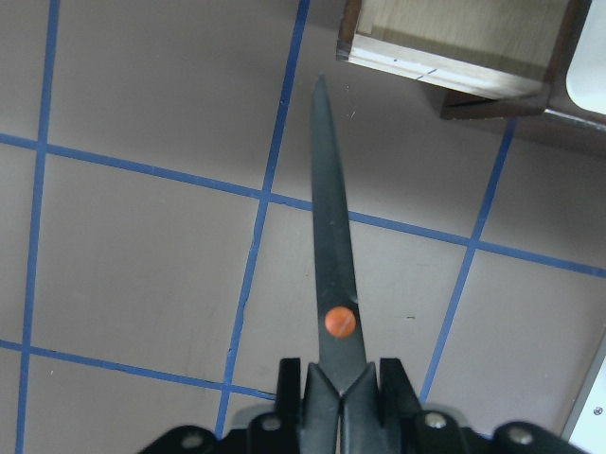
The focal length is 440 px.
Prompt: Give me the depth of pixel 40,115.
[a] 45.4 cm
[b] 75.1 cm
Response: [a]

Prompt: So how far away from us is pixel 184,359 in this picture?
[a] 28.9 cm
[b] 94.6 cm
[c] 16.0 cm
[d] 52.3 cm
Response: [d]

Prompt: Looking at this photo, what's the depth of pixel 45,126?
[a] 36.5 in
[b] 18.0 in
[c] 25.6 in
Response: [b]

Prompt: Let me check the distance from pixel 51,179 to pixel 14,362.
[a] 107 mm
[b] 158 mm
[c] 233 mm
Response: [c]

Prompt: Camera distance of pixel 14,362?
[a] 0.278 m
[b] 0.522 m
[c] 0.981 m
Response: [b]

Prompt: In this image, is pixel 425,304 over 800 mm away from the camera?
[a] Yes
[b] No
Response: [b]

